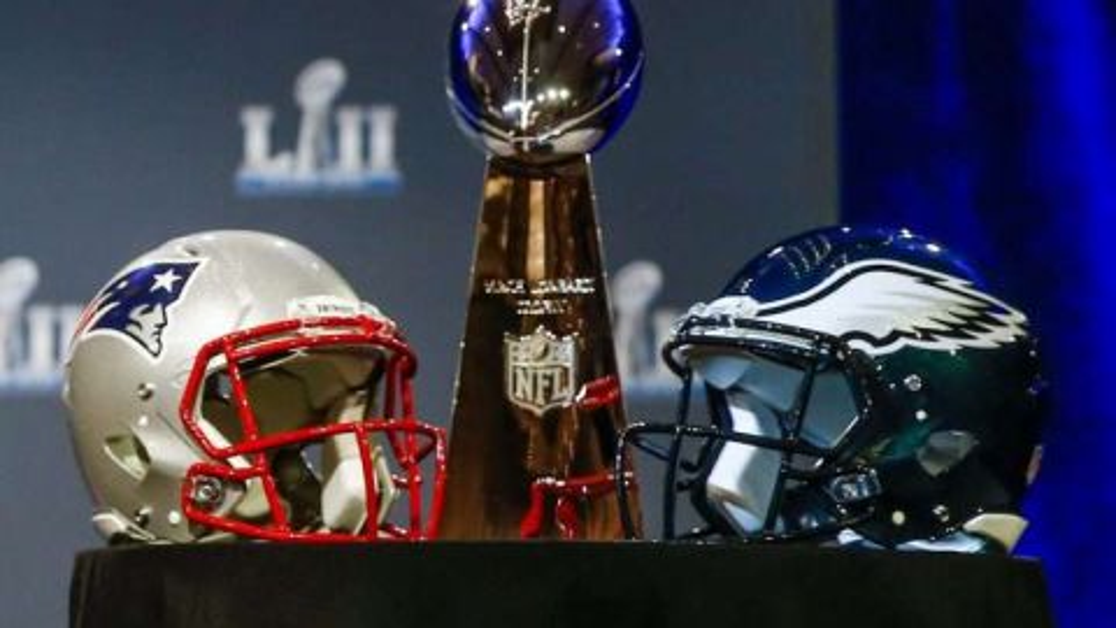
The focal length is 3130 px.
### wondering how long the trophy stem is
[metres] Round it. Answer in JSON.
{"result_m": 0.3}

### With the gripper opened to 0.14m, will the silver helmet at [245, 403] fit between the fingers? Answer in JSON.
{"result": false}

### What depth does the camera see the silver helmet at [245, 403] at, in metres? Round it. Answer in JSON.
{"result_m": 2.6}

